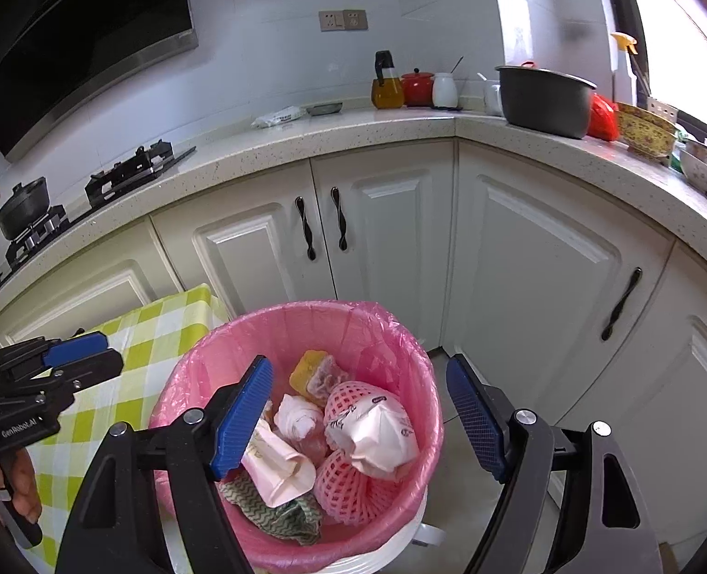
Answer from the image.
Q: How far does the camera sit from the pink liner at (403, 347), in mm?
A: 223 millimetres
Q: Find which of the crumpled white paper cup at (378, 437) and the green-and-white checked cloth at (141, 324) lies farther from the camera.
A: the green-and-white checked cloth
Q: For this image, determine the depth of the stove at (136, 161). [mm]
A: 464 millimetres
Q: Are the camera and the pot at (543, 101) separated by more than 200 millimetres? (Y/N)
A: Y
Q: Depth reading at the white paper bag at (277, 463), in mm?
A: 206 millimetres
